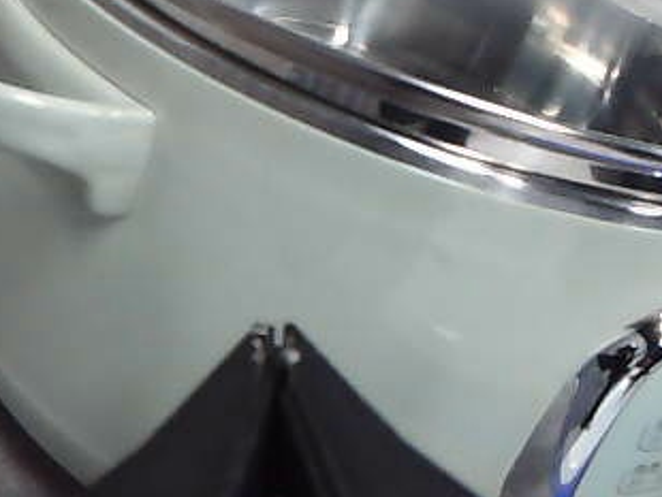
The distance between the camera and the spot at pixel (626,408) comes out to 8.0 in.
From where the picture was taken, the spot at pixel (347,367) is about 7.5 in away.
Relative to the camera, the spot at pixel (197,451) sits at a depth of 3.8 in.
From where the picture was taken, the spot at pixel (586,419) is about 8.0 in away.
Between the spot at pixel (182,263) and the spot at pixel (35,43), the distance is 2.1 in.
